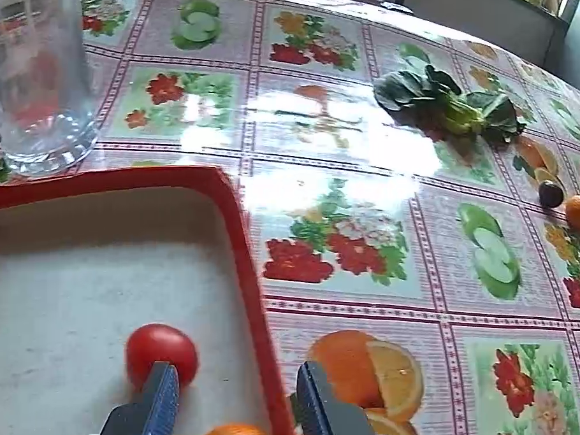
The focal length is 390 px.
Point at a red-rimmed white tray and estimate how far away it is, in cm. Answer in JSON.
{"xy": [44, 274], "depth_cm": 20.4}
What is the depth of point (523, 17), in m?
1.080
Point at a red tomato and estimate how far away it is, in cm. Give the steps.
Location: (154, 342)
Edge pixels: (125, 356), (197, 354)
Size in the image = √((197 − 125)² + (356 − 354)²) = 72 px
Real size ≈ 3.1 cm
Distance from the camera = focal length × real size ÷ size in the image = 390 × 3.1 ÷ 72 = 16.8 cm
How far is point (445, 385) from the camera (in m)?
0.186
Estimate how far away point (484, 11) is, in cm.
111.6
